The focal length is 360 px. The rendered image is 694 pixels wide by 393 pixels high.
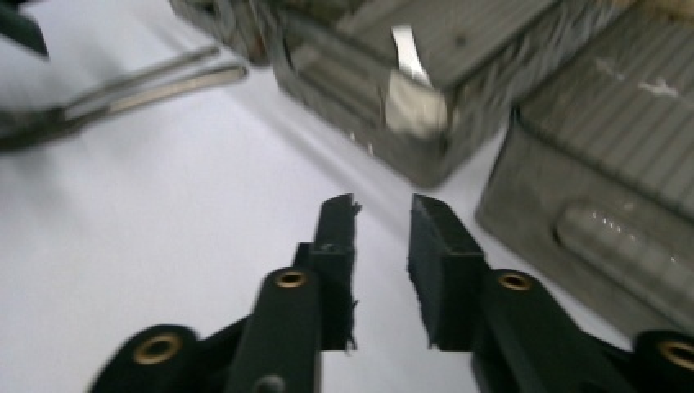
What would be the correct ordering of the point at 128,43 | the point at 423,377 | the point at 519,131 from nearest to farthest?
the point at 519,131 → the point at 423,377 → the point at 128,43

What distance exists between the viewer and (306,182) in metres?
0.219

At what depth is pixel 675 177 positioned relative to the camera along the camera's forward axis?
0.630ft

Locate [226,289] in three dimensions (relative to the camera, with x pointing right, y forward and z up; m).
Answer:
(-0.063, 0.187, -0.049)

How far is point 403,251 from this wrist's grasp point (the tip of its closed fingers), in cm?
8.1

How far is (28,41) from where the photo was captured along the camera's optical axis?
229mm

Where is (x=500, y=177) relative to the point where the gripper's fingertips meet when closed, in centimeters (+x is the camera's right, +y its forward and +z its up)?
(5.6, 3.9, 1.5)

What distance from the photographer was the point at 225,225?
8.23 inches

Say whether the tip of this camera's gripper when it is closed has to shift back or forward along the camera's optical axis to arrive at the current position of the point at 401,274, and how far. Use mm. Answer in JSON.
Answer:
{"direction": "forward", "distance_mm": 68}

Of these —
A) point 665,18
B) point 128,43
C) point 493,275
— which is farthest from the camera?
point 128,43

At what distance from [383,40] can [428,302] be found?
0.842ft

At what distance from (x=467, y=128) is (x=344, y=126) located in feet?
0.257

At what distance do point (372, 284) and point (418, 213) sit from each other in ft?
0.307

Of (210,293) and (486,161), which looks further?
(486,161)

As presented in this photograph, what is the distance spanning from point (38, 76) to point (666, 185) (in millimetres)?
479

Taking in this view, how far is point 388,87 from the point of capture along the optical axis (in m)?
0.164

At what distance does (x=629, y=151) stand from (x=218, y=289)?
0.799ft

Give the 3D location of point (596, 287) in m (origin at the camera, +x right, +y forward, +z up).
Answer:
(0.104, 0.146, -0.038)

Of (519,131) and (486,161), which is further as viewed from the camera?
(486,161)

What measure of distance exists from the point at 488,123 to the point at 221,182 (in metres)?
0.166

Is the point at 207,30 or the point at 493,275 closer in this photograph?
the point at 493,275

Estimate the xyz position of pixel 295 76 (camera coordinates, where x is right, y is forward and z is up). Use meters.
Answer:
(-0.034, 0.234, 0.079)

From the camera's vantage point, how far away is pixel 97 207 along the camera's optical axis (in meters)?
0.229

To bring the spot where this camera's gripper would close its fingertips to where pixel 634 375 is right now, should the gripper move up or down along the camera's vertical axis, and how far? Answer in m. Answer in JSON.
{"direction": "down", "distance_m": 0.022}

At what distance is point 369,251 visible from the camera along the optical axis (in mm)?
189

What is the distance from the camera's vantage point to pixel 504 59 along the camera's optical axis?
15.8cm

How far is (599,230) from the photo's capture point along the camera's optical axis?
167mm
